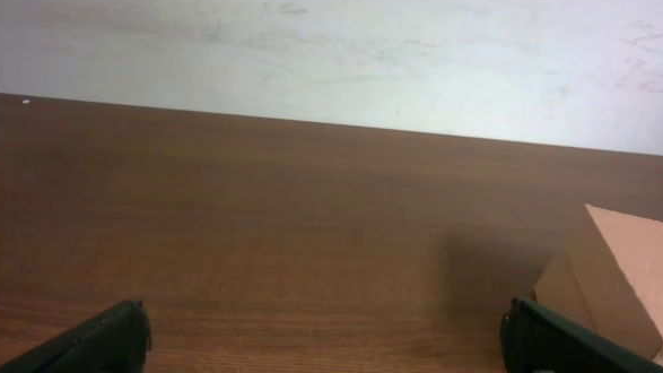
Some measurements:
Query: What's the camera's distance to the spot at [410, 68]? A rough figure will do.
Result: About 58 cm.
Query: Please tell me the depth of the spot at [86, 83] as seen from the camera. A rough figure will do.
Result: About 59 cm.
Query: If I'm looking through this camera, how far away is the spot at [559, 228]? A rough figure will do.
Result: About 44 cm.
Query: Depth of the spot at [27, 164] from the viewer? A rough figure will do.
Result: About 43 cm.
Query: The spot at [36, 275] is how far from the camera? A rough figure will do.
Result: About 30 cm.
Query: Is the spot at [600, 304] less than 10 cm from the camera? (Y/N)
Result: N.
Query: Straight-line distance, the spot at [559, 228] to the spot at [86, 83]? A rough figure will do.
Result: About 72 cm.
